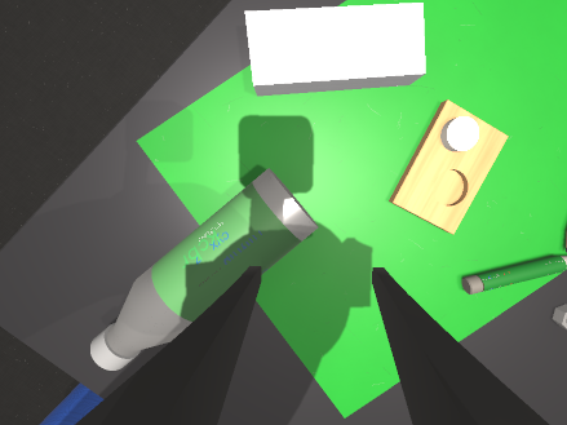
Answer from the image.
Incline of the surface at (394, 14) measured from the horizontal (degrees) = 0
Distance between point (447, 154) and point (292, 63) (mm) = 139
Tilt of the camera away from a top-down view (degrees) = 8
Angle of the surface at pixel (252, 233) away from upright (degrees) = 86
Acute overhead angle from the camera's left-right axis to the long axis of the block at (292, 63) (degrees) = 6
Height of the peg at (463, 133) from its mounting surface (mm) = 9
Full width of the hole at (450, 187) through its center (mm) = 30
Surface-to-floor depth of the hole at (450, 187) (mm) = 7
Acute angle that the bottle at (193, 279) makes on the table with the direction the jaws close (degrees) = 40
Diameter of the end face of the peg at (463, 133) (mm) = 26
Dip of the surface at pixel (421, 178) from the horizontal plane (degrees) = 0
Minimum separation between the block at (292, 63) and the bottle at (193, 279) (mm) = 56
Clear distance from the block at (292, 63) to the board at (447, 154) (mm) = 30
